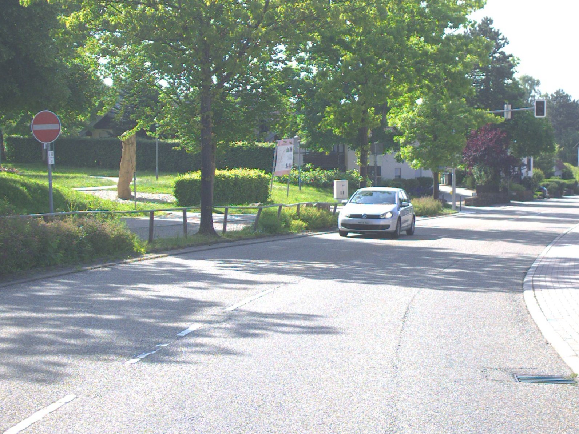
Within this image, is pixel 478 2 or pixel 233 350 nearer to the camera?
pixel 233 350

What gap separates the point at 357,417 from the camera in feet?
27.8

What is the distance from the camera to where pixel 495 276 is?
21.9 metres

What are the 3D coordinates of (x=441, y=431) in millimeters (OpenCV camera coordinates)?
(975, 1367, 8029)

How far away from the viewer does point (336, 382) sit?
9.80 m

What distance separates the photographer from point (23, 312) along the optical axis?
14.3 m

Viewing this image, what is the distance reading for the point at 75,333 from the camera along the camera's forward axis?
12.6 m

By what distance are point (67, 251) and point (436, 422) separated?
13.4 m

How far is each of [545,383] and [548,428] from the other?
2198 millimetres

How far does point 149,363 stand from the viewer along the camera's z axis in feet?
35.0

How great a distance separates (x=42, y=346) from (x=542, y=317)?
6.48 meters

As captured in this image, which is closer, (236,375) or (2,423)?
(2,423)

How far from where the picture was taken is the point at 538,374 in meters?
10.6

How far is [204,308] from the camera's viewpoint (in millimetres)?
15332

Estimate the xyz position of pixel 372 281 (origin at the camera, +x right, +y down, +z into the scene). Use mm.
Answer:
(1316, 1021, 19786)

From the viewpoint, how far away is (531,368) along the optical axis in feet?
36.0

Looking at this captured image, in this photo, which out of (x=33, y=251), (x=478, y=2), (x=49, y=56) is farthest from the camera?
(x=478, y=2)

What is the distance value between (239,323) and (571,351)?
3710 millimetres

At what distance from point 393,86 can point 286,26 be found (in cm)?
1339

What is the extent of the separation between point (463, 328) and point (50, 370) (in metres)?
5.33

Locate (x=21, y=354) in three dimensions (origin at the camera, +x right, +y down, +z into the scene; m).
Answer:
(-2.36, 1.21, 10.97)

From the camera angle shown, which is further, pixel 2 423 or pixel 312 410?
pixel 312 410

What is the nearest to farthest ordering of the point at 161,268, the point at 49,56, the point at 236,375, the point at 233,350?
the point at 236,375 < the point at 233,350 < the point at 161,268 < the point at 49,56
